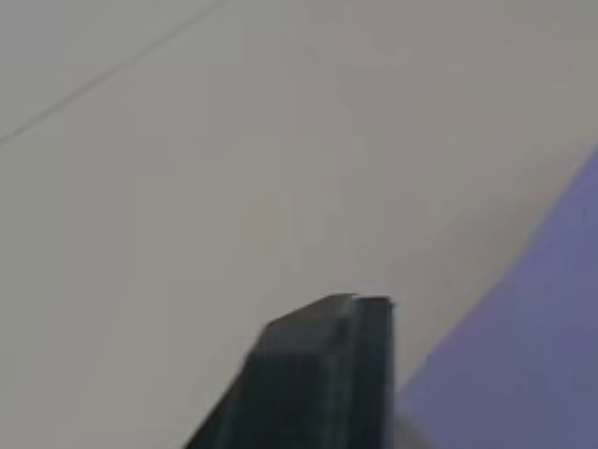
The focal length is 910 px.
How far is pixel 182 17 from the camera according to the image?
33.7 cm

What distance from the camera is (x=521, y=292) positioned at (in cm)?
21.7

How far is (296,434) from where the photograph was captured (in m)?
0.07

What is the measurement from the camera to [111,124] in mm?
295

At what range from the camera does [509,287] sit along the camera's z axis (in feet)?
0.72

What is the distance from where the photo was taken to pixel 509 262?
231 millimetres

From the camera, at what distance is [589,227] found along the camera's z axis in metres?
0.23

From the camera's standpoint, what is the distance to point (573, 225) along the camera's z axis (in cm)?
23.3
